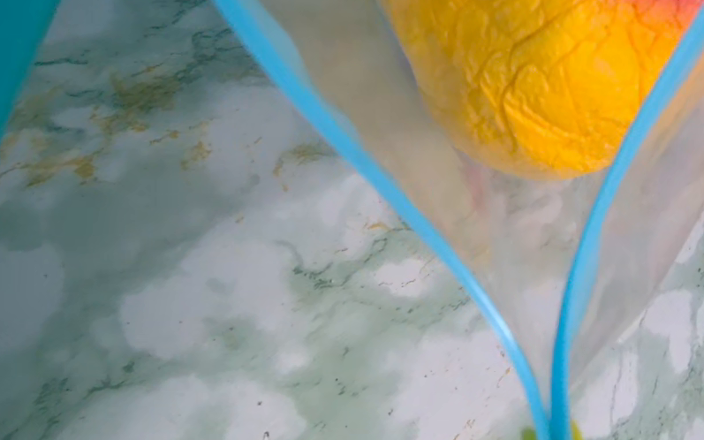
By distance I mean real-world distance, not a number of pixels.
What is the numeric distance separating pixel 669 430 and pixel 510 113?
240 millimetres

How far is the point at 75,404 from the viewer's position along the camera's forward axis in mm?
231

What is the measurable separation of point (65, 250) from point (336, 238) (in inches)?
3.56

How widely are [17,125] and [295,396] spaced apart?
13.1 cm

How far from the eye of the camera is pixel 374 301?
0.264 metres

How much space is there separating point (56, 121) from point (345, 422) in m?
0.147

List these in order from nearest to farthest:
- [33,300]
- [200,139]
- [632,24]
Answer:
1. [632,24]
2. [33,300]
3. [200,139]

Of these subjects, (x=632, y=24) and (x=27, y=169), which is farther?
(x=27, y=169)

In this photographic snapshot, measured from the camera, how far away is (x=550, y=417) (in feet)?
0.304

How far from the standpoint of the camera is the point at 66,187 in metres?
0.251

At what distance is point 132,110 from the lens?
26.5 cm

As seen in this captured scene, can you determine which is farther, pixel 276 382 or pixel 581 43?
pixel 276 382

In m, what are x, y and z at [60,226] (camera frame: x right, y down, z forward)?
(-0.093, 0.001, 0.247)

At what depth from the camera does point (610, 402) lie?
0.900 feet

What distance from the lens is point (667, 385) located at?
286 mm

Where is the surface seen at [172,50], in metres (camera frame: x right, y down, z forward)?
(-0.067, -0.066, 0.277)

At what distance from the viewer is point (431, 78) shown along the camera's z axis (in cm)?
13.3

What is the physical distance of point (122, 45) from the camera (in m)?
0.272

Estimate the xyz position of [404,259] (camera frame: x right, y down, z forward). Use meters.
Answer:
(0.026, 0.016, 0.273)

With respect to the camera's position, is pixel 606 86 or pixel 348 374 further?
pixel 348 374

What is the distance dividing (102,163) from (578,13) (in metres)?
0.196

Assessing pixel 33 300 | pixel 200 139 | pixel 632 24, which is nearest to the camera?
pixel 632 24

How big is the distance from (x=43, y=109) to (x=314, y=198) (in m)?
0.097
